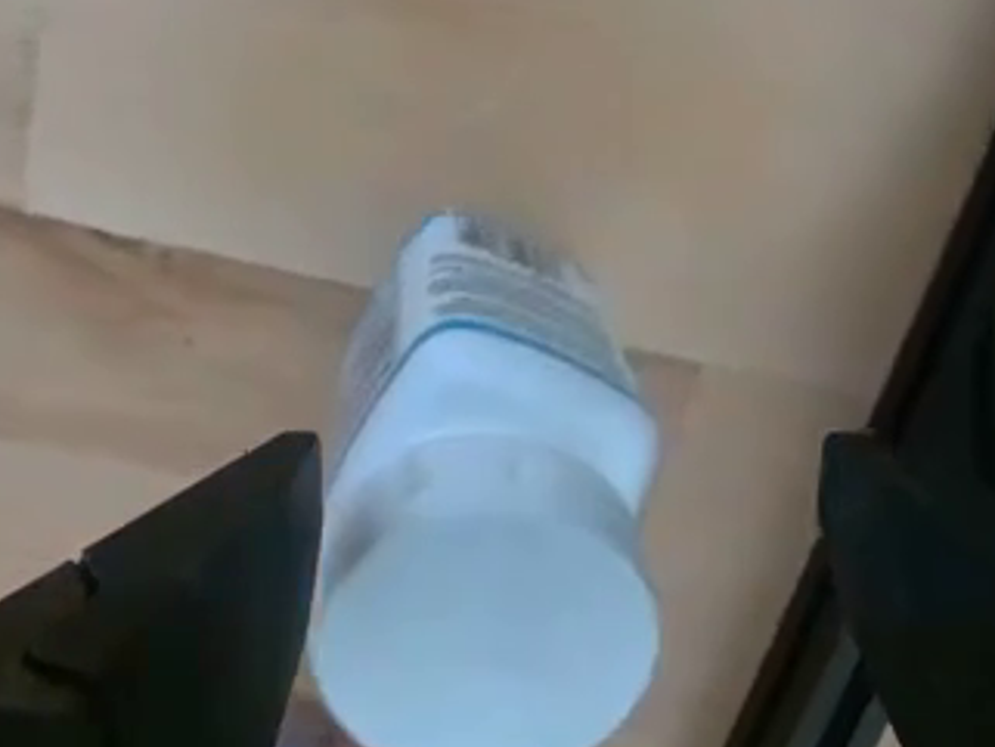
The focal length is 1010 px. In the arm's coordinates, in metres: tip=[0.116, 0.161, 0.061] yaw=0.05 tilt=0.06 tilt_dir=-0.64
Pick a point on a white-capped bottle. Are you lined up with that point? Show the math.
White-capped bottle: at (485, 643)
Going straight down, the gripper lands at: (567, 406)
Gap right in the picture ≈ -0.011 m
Gap up in the picture ≈ -0.020 m
Picture right, in the arm's axes = (cos(yaw), sin(yaw)) = (cos(0.05), sin(0.05)) = (0.999, 0.050)
Picture up, in the arm's axes = (-sin(yaw), cos(yaw)) = (-0.050, 0.999)
Move = gap right × picture right + gap up × picture up = -0.011 × (0.999, 0.050) + (-0.020) × (-0.050, 0.999) = (-0.010, -0.021) m
Goal = tip + move = (0.116, 0.161) + (-0.010, -0.021) = (0.106, 0.140) m
Length of the move = √((-0.010)² + (-0.021)²) = 0.023 m
Lined up (within 0.02 m)? 0.023 ≥ 0.02, so no
